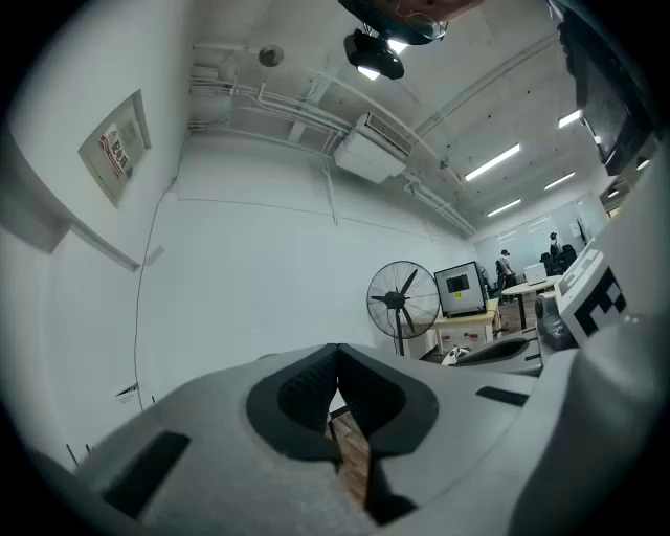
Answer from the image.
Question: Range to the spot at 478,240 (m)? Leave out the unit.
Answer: 5.051

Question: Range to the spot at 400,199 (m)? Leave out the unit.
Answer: 3.154

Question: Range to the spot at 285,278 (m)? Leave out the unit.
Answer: 1.390

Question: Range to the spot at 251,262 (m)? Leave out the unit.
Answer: 1.275

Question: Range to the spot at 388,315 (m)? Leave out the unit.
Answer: 1.554

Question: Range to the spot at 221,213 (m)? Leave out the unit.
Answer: 1.230

